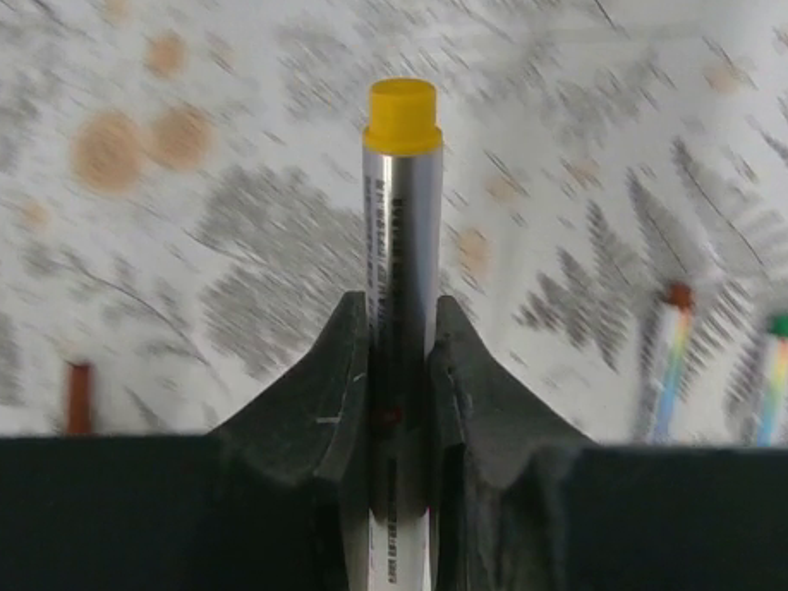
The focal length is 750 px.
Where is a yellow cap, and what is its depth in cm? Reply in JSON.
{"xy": [402, 134], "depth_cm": 10.3}
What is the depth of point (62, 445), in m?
0.035
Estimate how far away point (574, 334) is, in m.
0.277
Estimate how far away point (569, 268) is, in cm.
27.8
